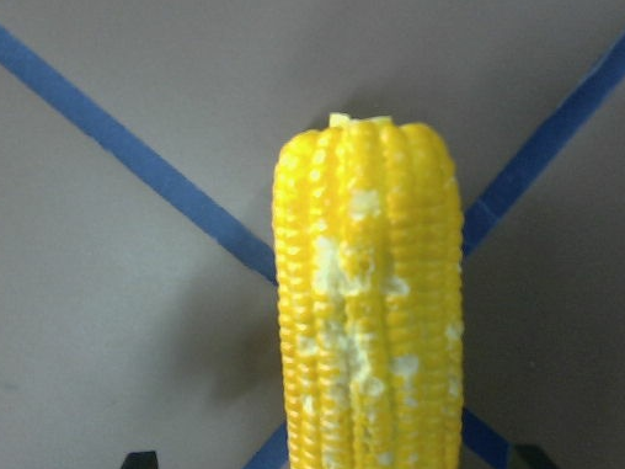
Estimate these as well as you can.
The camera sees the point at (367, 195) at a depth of 13 cm.
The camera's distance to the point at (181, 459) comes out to 19 cm.
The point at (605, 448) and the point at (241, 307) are 13 cm apart.
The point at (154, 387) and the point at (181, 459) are 3 cm apart.
